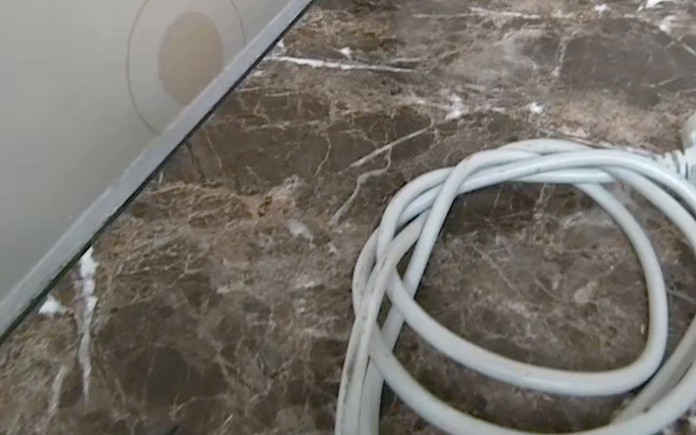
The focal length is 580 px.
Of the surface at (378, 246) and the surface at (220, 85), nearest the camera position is the surface at (378, 246).
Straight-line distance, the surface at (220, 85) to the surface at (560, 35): 239 millimeters.
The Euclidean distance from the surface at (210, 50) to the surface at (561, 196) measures 272 millimeters.
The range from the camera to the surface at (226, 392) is 233 millimeters.
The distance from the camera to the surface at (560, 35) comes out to 325 millimeters.
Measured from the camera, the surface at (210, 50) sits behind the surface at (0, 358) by 153 millimeters.
